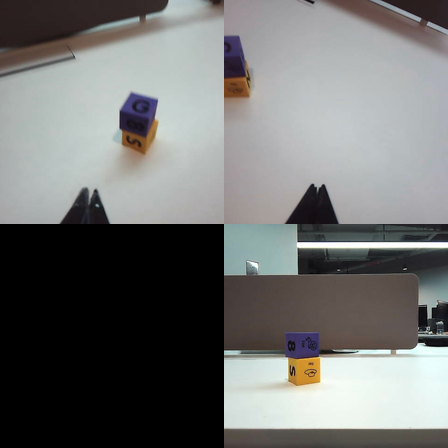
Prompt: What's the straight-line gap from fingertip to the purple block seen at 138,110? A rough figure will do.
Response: Roughly 0.26m

